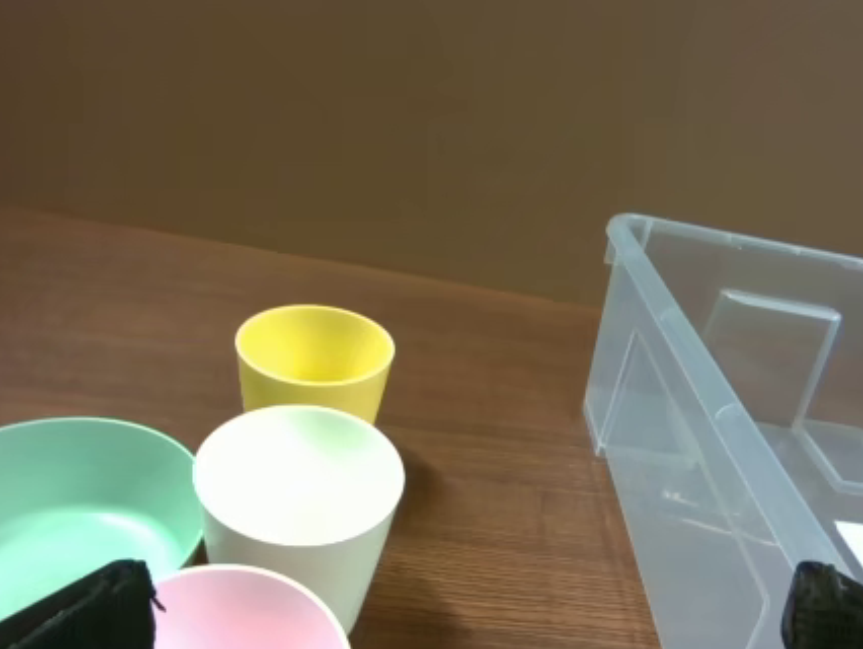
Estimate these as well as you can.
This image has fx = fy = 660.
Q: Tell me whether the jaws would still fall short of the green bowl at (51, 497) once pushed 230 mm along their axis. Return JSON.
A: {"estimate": false}
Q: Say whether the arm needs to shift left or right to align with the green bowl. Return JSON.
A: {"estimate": "left"}
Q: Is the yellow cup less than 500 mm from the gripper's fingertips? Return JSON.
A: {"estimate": true}
